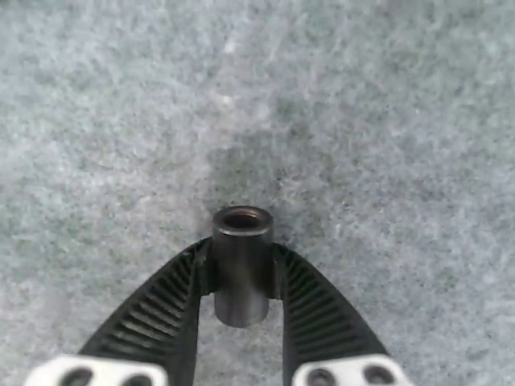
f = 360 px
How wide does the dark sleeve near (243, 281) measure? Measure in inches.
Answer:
About 0.7 inches.
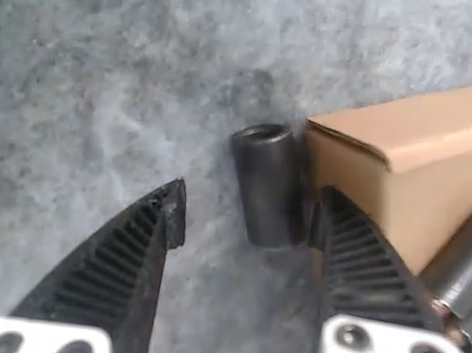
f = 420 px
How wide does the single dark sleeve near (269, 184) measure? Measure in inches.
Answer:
About 0.7 inches.
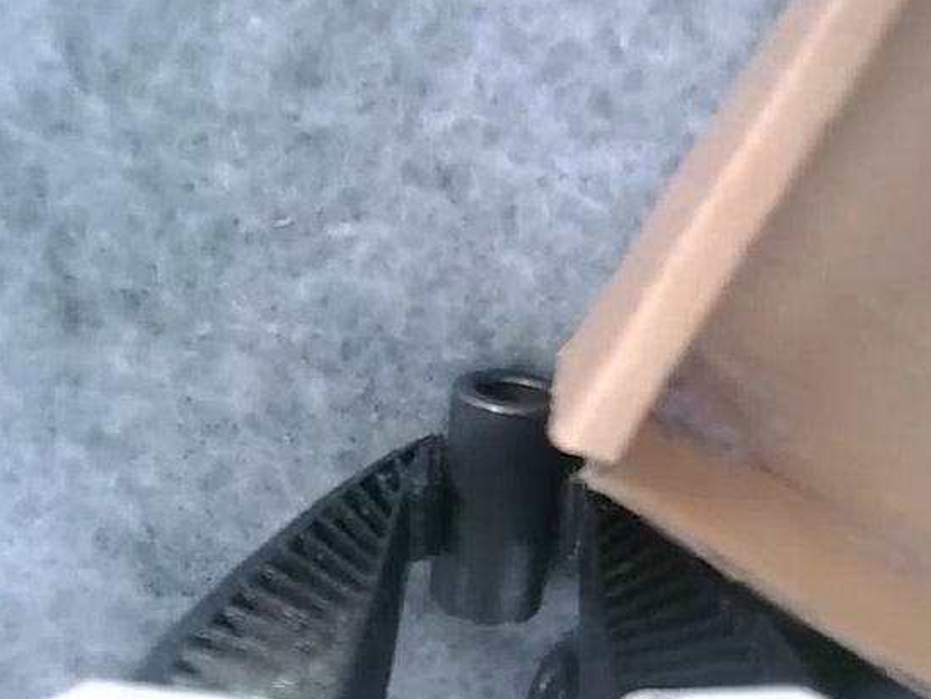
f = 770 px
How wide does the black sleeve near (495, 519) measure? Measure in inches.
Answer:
About 0.8 inches.
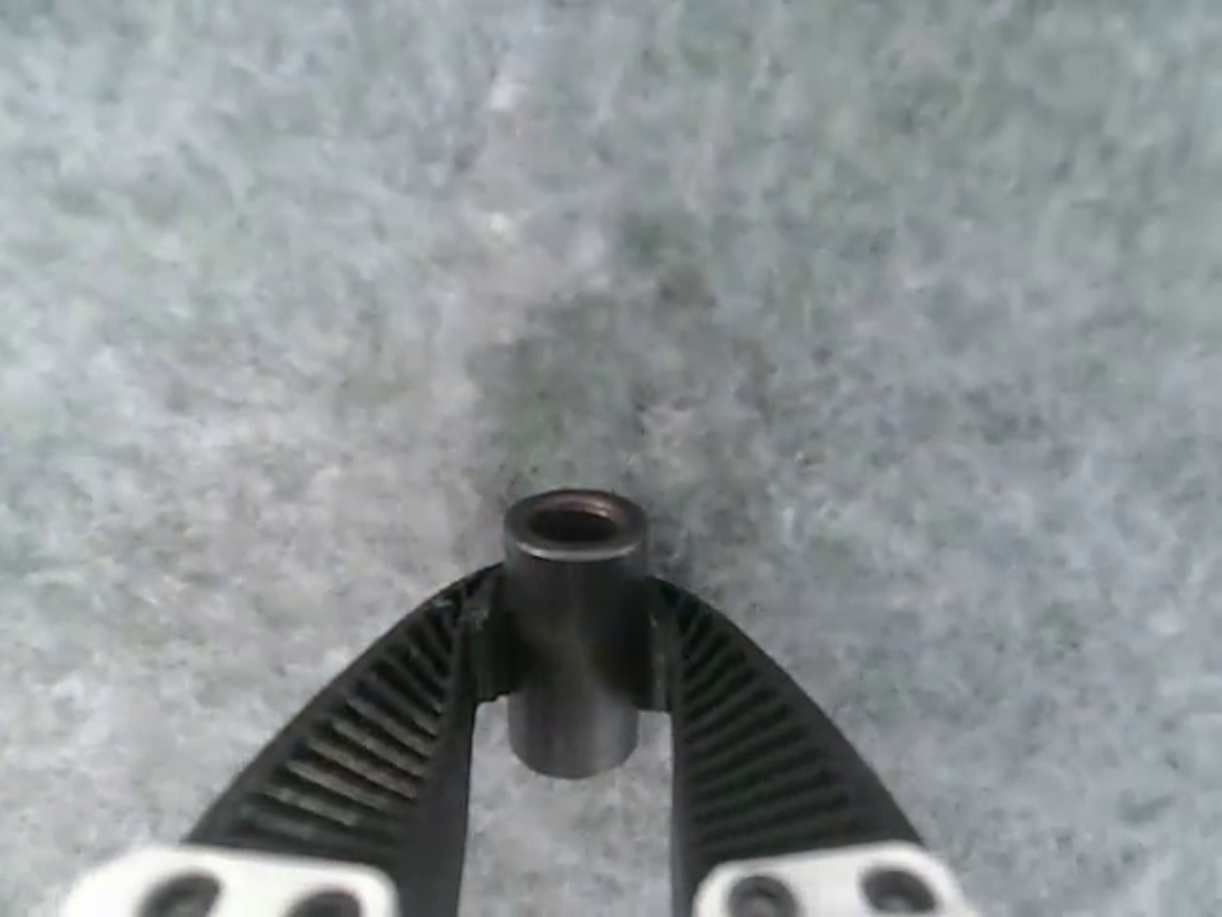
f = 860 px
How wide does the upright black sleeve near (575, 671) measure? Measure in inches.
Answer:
About 0.7 inches.
